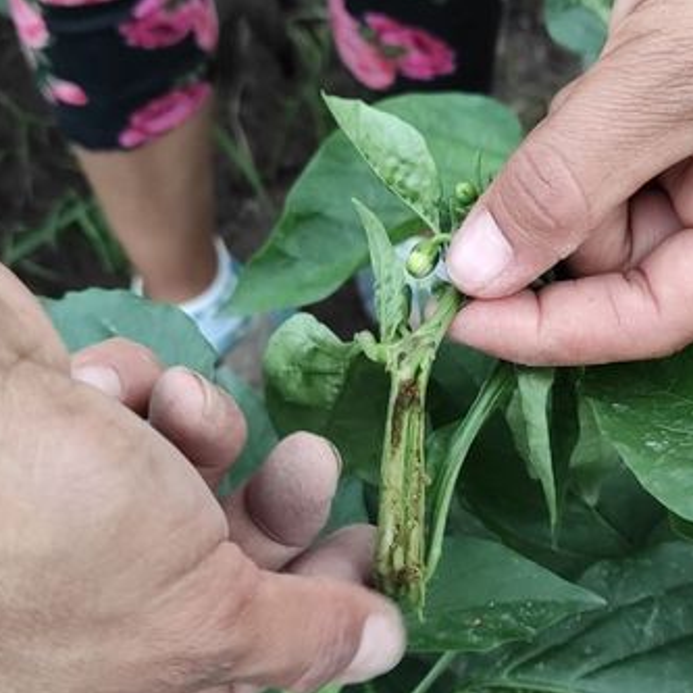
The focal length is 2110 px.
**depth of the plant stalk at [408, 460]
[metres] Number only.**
0.477

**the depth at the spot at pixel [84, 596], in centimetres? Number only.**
42.5

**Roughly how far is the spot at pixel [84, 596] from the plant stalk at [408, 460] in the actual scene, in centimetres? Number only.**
8.6

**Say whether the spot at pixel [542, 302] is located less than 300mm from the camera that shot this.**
No

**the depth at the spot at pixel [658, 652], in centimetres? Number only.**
55.4

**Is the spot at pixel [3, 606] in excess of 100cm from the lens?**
No

